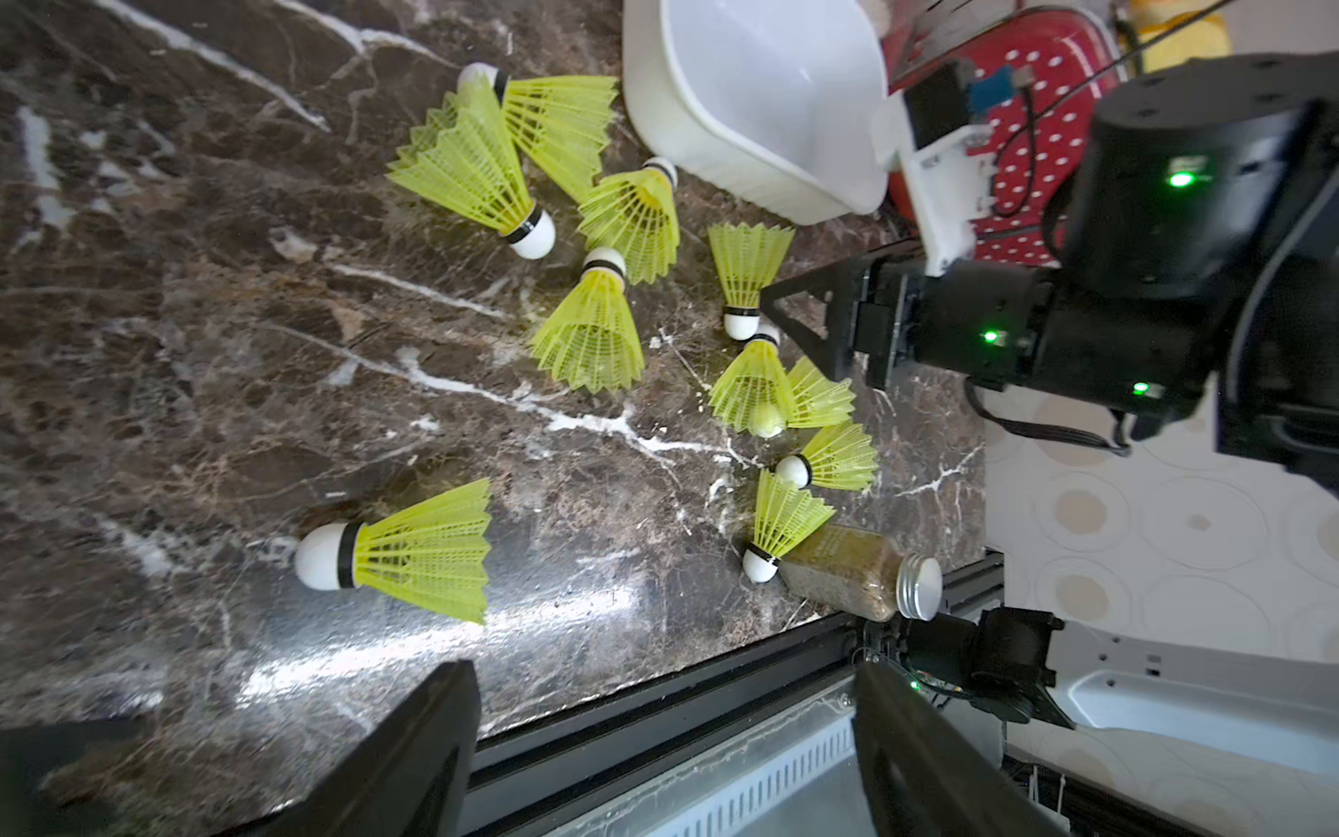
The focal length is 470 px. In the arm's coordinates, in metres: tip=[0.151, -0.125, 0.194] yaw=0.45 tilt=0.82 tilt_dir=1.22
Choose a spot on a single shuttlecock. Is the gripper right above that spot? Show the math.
Single shuttlecock: pixel (419, 551)
Spot straight below the gripper: (473, 560)
Error right in the picture ≈ -0.018 m
Error up in the picture ≈ 0.003 m
Picture right, in the arm's axes = (cos(yaw), sin(yaw)) = (cos(0.45), sin(0.45)) = (0.900, 0.435)
Picture up, in the arm's axes = (-sin(yaw), cos(yaw)) = (-0.435, 0.900)
Move = error right × picture right + error up × picture up = -0.018 × (0.900, 0.435) + 0.003 × (-0.435, 0.900) = (-0.018, -0.005) m
Goal = tip + move = (0.151, -0.125) + (-0.018, -0.005) = (0.133, -0.130) m
Length of the move = √((-0.018)² + (-0.005)²) = 0.019 m
Lined up (within 0.02 m)? 0.019 < 0.02, so yes
